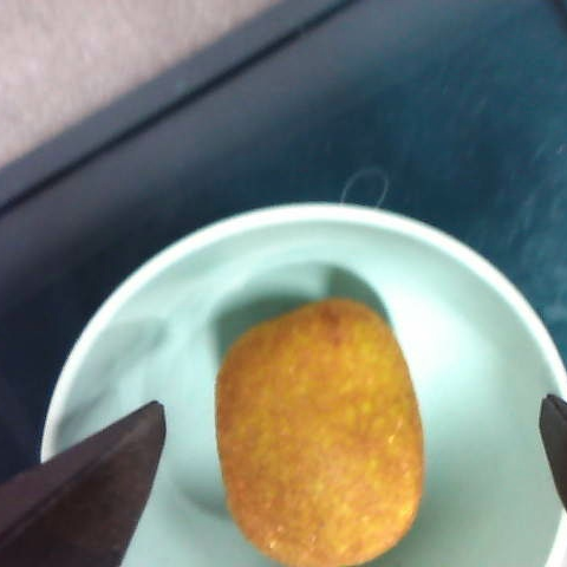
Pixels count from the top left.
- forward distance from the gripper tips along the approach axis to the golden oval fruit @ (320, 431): 0.6 cm
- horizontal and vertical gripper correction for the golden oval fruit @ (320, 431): Left by 0.9 cm, down by 0.9 cm
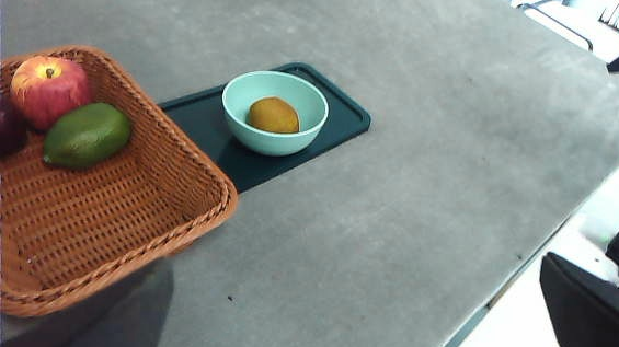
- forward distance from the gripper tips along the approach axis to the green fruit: 33.8 cm
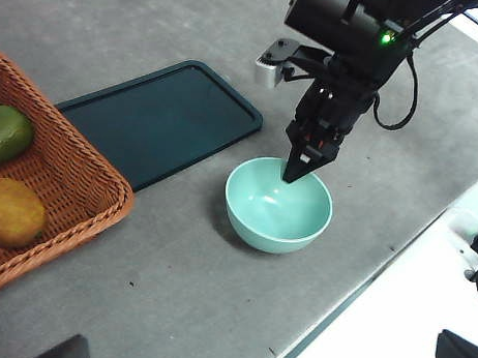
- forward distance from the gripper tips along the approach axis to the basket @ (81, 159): 37.7 cm
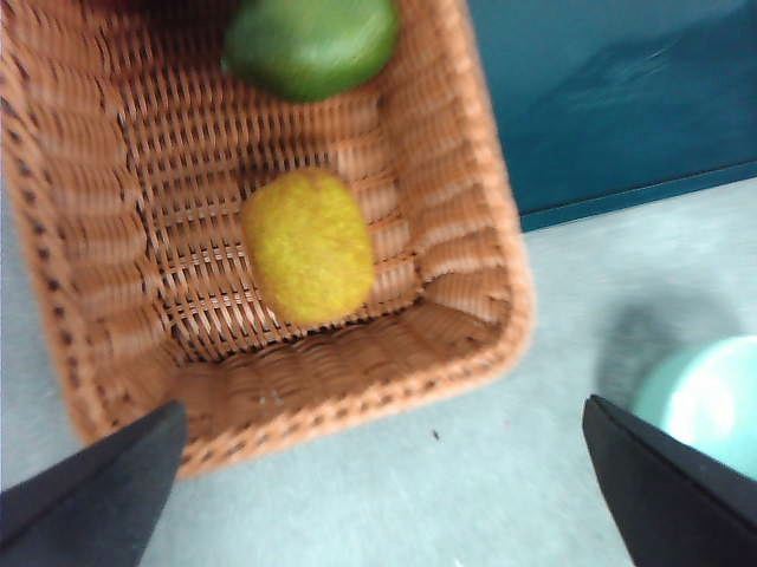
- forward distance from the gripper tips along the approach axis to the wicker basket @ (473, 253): 13.7 cm
